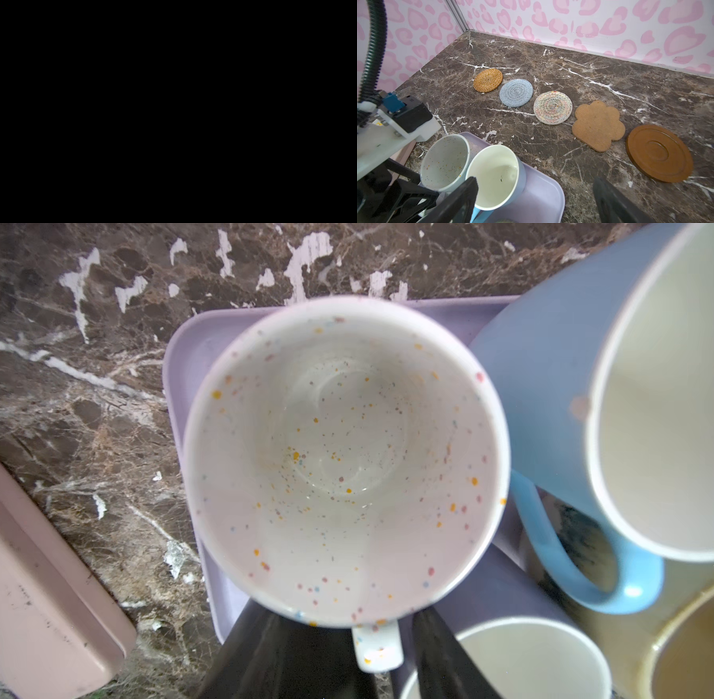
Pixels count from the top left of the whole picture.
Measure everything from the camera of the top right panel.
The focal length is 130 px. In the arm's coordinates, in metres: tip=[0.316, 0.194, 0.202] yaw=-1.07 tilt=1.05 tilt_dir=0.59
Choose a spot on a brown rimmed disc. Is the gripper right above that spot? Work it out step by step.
Brown rimmed disc: at (659, 153)
Going straight down, the gripper lands at: (547, 192)
Error right in the picture ≈ 0.235 m
Error up in the picture ≈ 0.061 m
Picture right, in the arm's axes = (cos(yaw), sin(yaw)) = (cos(-1.07), sin(-1.07)) = (0.480, -0.877)
Picture up, in the arm's axes = (-sin(yaw), cos(yaw)) = (0.877, 0.480)
Move = error right × picture right + error up × picture up = 0.235 × (0.480, -0.877) + 0.061 × (0.877, 0.480) = (0.166, -0.177) m
Target = tip + move = (0.316, 0.194) + (0.166, -0.177) = (0.482, 0.017) m
Length of the move = √(0.166² + (-0.177)²) = 0.243 m
Lined up (within 0.02 m)? 0.243 ≥ 0.02, so no
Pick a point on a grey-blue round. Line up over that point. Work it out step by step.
Grey-blue round: at (516, 92)
Going straight down, the gripper lands at: (547, 192)
Error right in the picture ≈ -0.079 m
Error up in the picture ≈ 0.252 m
Picture right, in the arm's axes = (cos(yaw), sin(yaw)) = (cos(-1.07), sin(-1.07)) = (0.480, -0.877)
Picture up, in the arm's axes = (-sin(yaw), cos(yaw)) = (0.877, 0.480)
Move = error right × picture right + error up × picture up = -0.079 × (0.480, -0.877) + 0.252 × (0.877, 0.480) = (0.183, 0.190) m
Target = tip + move = (0.316, 0.194) + (0.183, 0.190) = (0.499, 0.384) m
Length of the move = √(0.183² + 0.190²) = 0.264 m
Lined up to begin with (within 0.02 m)? 0.264 ≥ 0.02, so no
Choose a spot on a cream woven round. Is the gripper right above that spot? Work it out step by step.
Cream woven round: at (552, 107)
Going straight down, the gripper lands at: (547, 192)
Error right in the picture ≈ 0.028 m
Error up in the picture ≈ 0.186 m
Picture right, in the arm's axes = (cos(yaw), sin(yaw)) = (cos(-1.07), sin(-1.07)) = (0.480, -0.877)
Picture up, in the arm's axes = (-sin(yaw), cos(yaw)) = (0.877, 0.480)
Move = error right × picture right + error up × picture up = 0.028 × (0.480, -0.877) + 0.186 × (0.877, 0.480) = (0.177, 0.065) m
Target = tip + move = (0.316, 0.194) + (0.177, 0.065) = (0.493, 0.259) m
Length of the move = √(0.177² + 0.065²) = 0.189 m
Lined up (within 0.02 m)? 0.189 ≥ 0.02, so no
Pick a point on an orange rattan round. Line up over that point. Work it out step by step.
Orange rattan round: at (488, 80)
Going straight down, the gripper lands at: (547, 192)
Error right in the picture ≈ -0.189 m
Error up in the picture ≈ 0.320 m
Picture right, in the arm's axes = (cos(yaw), sin(yaw)) = (cos(-1.07), sin(-1.07)) = (0.480, -0.877)
Picture up, in the arm's axes = (-sin(yaw), cos(yaw)) = (0.877, 0.480)
Move = error right × picture right + error up × picture up = -0.189 × (0.480, -0.877) + 0.320 × (0.877, 0.480) = (0.190, 0.319) m
Target = tip + move = (0.316, 0.194) + (0.190, 0.319) = (0.506, 0.513) m
Length of the move = √(0.190² + 0.319²) = 0.371 m
Lined up to begin with (within 0.02 m)? 0.371 ≥ 0.02, so no
